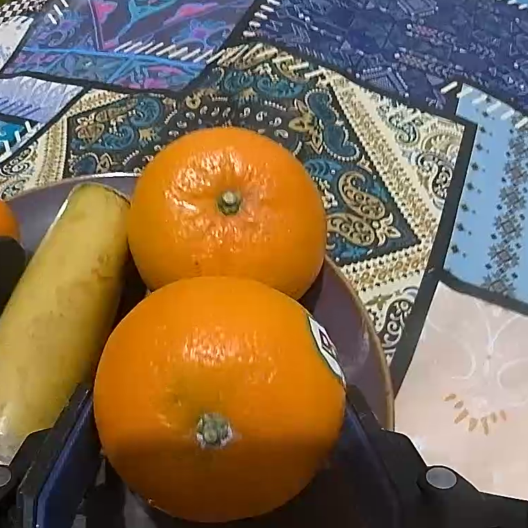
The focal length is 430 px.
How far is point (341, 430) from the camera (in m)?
0.095
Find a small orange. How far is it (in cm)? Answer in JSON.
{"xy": [225, 202], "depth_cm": 12.7}
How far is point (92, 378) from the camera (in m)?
0.124
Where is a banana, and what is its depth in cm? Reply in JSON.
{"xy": [55, 325], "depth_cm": 12.0}
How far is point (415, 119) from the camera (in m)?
0.203
